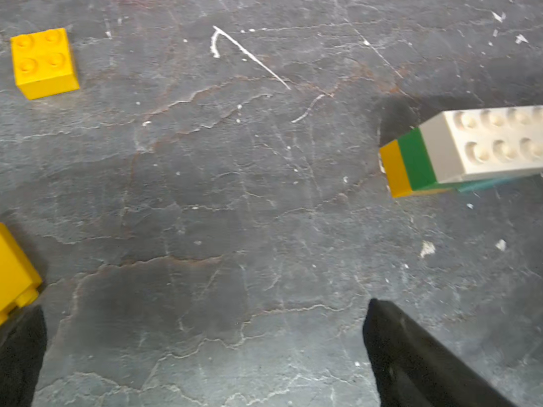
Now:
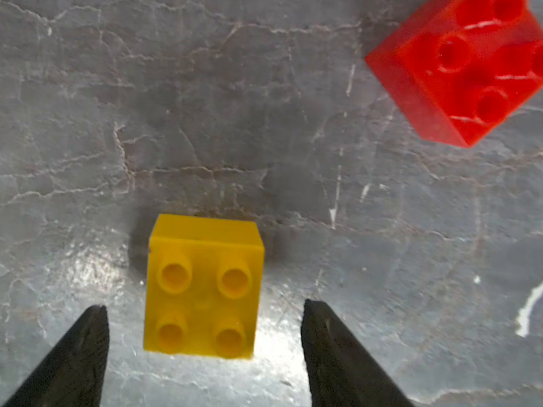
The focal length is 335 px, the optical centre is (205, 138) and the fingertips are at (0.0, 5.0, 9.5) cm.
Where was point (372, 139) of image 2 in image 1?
[115, 2]
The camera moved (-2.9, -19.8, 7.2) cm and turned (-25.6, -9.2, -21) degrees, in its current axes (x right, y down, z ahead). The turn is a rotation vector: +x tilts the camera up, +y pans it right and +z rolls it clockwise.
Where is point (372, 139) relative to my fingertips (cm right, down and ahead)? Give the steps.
In image 1: (115, 2)
Lens distortion: small
Corrected for the turn = (115, 2) rotated by (25.6, 9.2, 21) degrees = (255, -246)
Parallax in y = -246 − 139 = -385 px
Pixels from centre = -246 − 138 = -384 px
Depth = (focal length × move down − pixels from centre × move ahead) ÷ parallax = (335 × (-19.8) − (-384) × 7.2) ÷ (-385) = (-6633 − (-2764.8)) ÷ (-385) = -3868.2 ÷ (-385) = 10.0 cm
Right of the camera = (x − centre x) × depth ÷ focal length = (372 − 205) × 10.0 ÷ 335 = 5.0 cm
Down from the camera = (y − centre y) × depth ÷ focal length = (139 − 138) × 10.0 ÷ 335 = 0.0 cm
From the fingertips = (right, down, depth) − fingertips = (5.0, 0.0, 10.0) − (0.0, 5.0, 9.5) = (5.0, -5.0, 0.5) cm
Would the fingertips close on that exact spot? no
